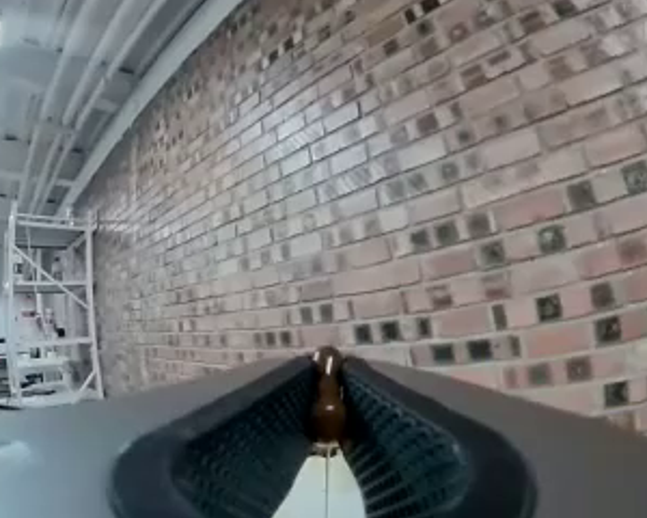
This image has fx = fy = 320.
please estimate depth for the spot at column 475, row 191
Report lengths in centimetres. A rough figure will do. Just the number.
60
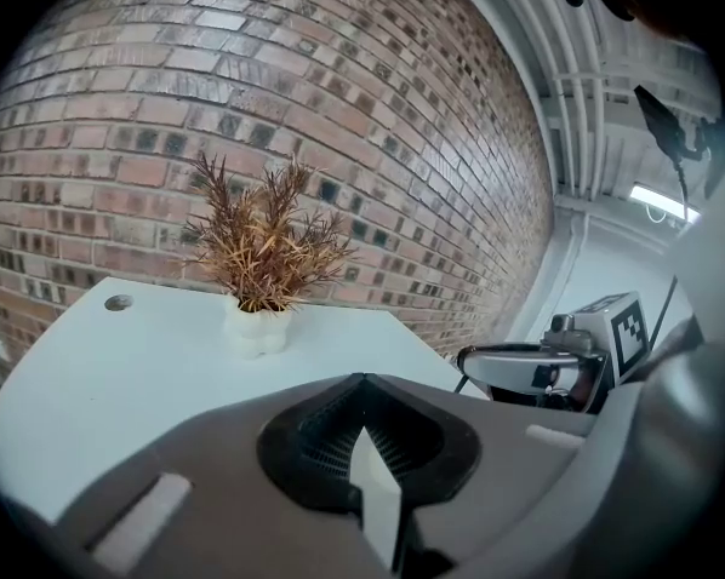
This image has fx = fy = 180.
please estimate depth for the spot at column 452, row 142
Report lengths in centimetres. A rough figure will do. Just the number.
49
